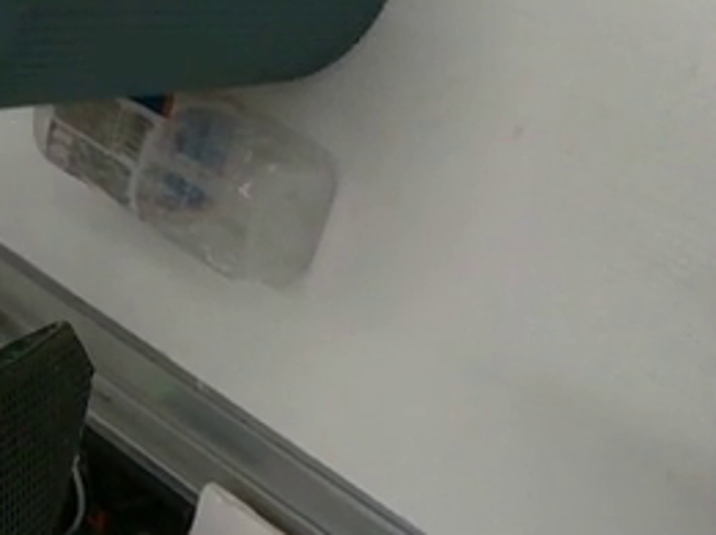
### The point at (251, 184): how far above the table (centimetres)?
3.6 centimetres.

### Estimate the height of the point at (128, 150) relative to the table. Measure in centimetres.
6.3 centimetres.

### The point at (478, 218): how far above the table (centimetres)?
0.0 centimetres.

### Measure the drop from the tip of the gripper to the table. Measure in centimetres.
31.0 centimetres.

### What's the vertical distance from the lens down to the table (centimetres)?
43.3 centimetres.

